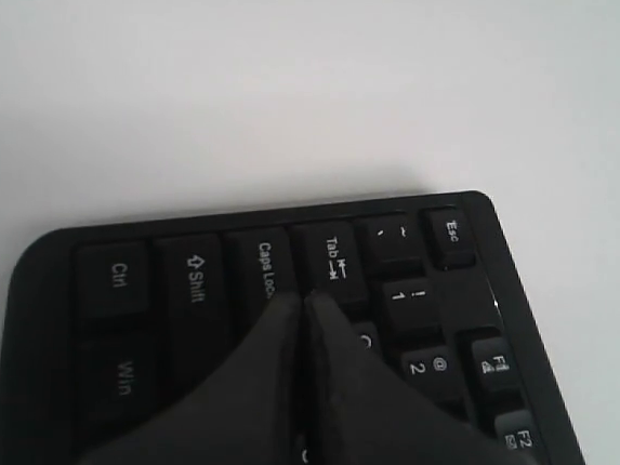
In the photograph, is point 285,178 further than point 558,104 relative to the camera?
No

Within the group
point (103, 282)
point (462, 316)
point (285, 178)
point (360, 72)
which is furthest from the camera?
point (360, 72)

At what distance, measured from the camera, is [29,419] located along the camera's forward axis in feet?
0.398

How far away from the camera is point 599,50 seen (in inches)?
9.45

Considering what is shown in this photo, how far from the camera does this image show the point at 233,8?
196 mm

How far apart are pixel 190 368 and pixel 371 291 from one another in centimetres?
5.2

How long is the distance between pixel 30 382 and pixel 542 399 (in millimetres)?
129

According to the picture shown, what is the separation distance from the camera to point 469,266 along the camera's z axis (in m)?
0.159

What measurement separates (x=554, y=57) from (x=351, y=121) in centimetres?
10.4

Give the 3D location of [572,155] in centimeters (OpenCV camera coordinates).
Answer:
(10.2, -3.0, 21.1)

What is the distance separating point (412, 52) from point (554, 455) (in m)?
0.147

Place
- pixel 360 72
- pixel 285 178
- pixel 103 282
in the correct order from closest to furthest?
pixel 103 282 < pixel 285 178 < pixel 360 72

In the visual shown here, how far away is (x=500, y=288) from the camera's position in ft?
0.522

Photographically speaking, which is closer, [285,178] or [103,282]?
[103,282]

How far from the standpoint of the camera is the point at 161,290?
5.35 inches

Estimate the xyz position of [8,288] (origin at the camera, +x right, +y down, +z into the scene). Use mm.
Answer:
(-80, 15, 141)

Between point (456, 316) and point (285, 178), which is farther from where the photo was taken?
point (285, 178)

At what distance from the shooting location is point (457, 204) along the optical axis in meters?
0.167

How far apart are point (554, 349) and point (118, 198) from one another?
0.145m

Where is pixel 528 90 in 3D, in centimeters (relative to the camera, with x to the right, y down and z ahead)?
(8.8, -5.8, 21.8)

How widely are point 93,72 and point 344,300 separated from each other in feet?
0.360

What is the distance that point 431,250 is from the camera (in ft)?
0.520

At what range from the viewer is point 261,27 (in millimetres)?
196
